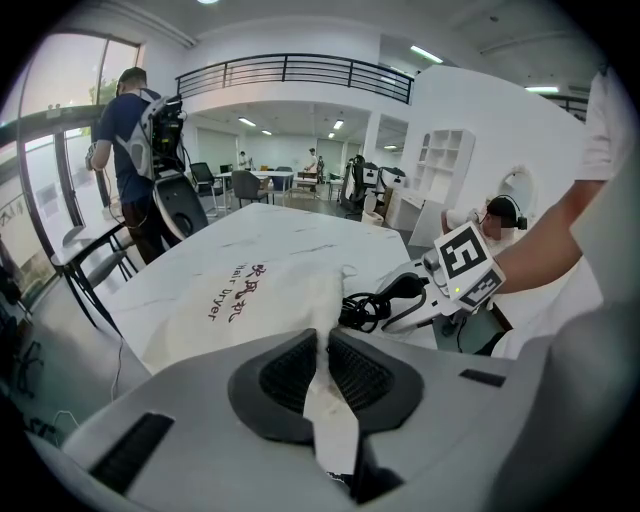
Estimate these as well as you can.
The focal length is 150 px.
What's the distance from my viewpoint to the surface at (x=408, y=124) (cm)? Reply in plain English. The surface at (x=408, y=124) is at a depth of 273 cm.
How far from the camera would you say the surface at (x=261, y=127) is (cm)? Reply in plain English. From where the picture was taken, the surface at (x=261, y=127) is about 443 cm away.
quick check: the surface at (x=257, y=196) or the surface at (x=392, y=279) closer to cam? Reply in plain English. When the surface at (x=257, y=196) and the surface at (x=392, y=279) are compared by distance to the camera, the closer is the surface at (x=392, y=279).
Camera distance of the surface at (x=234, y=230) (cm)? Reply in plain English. The surface at (x=234, y=230) appears at a camera distance of 47 cm.
